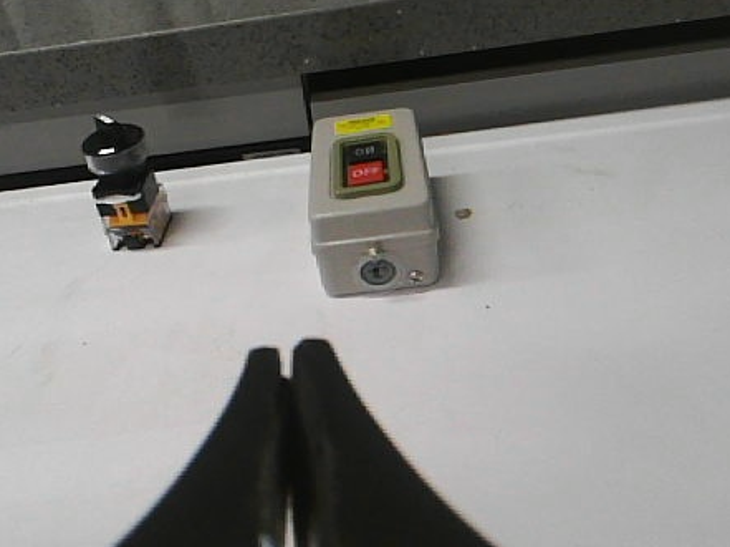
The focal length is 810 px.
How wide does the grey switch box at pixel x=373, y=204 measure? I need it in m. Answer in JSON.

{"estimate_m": 0.058}

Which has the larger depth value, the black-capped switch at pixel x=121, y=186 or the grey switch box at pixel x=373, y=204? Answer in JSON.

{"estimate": "black-capped switch"}

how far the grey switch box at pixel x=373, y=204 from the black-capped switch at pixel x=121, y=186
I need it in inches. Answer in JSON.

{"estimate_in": 5.8}

